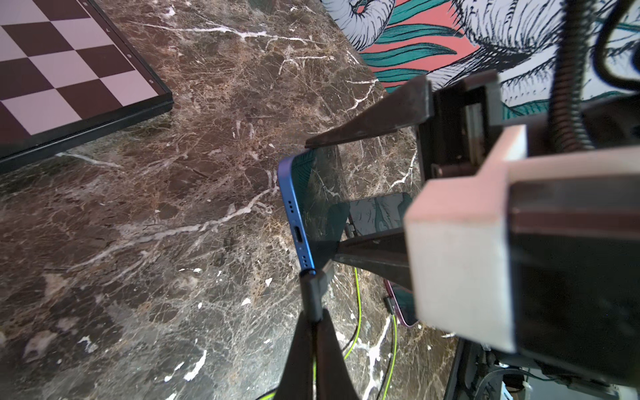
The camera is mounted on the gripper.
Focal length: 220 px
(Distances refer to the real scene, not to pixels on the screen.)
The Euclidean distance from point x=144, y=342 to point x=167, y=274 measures 4.8 cm.
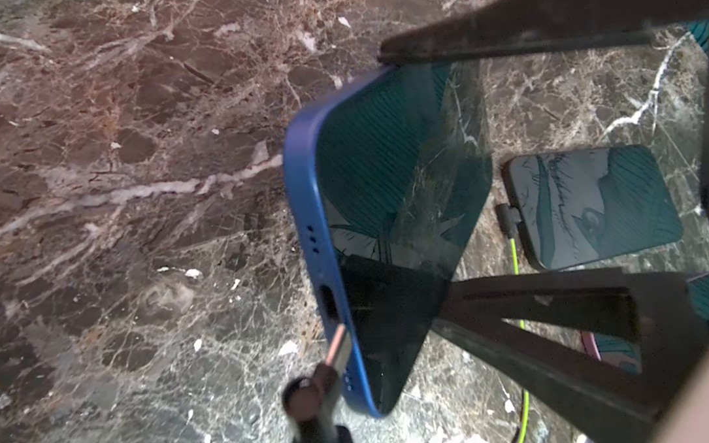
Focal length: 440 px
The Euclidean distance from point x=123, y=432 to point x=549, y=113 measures 31.7 cm.
